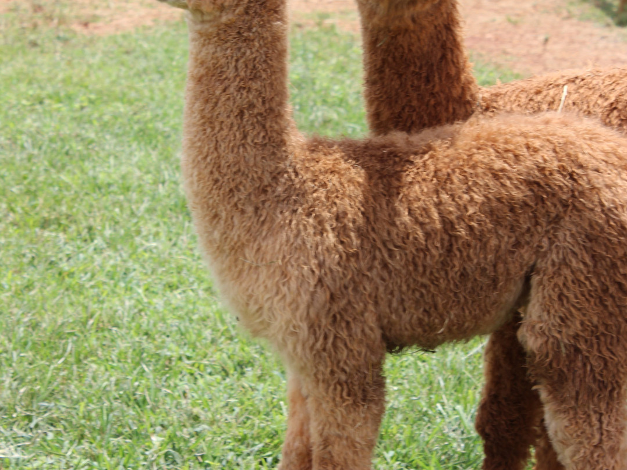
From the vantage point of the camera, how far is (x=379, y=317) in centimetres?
216

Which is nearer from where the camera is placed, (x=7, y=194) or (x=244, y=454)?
(x=244, y=454)

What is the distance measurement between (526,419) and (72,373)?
6.95ft

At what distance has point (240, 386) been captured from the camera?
11.4 feet

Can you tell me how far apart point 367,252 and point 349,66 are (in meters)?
6.10

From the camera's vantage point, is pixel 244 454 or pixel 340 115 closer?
pixel 244 454

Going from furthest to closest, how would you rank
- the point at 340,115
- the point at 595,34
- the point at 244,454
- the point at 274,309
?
the point at 595,34 → the point at 340,115 → the point at 244,454 → the point at 274,309

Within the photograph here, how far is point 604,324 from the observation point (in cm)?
211

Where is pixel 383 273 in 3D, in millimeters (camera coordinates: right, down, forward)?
(213, 115, 2135)

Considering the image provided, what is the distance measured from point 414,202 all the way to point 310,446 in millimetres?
989

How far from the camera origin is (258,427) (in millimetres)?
3192

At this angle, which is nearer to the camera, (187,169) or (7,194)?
(187,169)

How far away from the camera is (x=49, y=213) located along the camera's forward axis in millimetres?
4915

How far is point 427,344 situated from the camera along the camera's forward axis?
2295 millimetres

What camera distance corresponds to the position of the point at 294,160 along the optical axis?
2221 millimetres

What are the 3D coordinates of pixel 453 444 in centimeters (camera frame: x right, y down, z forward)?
(62, 93, 312)

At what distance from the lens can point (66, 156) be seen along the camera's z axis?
19.0 ft

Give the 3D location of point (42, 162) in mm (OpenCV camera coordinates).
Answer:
(-2118, -567, 5536)

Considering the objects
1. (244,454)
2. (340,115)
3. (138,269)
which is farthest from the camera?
(340,115)

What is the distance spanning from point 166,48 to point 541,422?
6.77 m

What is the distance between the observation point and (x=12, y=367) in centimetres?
338

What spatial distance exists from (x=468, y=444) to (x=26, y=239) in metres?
3.08

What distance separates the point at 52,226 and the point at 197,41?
9.95 feet
